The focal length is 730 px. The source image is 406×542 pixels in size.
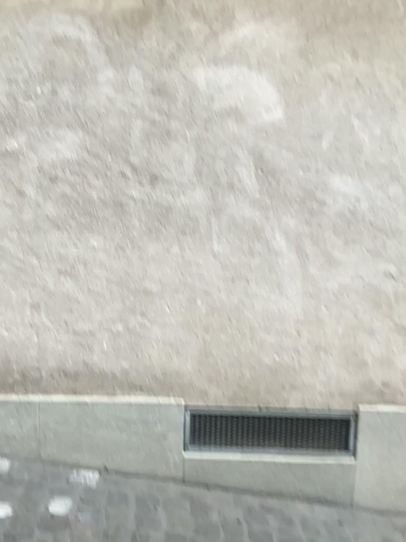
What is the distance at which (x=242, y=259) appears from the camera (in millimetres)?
2696

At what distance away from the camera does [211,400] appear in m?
2.82

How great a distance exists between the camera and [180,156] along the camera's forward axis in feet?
8.58

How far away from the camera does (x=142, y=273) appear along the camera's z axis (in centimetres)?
271

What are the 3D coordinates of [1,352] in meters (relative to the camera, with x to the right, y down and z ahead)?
(-0.77, 0.31, 2.77)

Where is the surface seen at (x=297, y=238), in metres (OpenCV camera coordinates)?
(0.34, -0.12, 2.68)

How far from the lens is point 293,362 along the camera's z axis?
9.14 feet

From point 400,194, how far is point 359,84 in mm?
418

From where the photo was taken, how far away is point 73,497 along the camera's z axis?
2.77 meters

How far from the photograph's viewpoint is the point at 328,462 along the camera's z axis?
2871mm

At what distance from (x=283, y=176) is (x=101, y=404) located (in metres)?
1.11

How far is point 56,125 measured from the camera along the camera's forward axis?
2.59 m

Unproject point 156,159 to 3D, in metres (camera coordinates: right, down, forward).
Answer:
(-0.17, -0.40, 2.62)

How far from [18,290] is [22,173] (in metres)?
0.44

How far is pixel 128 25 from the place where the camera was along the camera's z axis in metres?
2.51

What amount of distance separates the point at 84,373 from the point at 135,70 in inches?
45.2
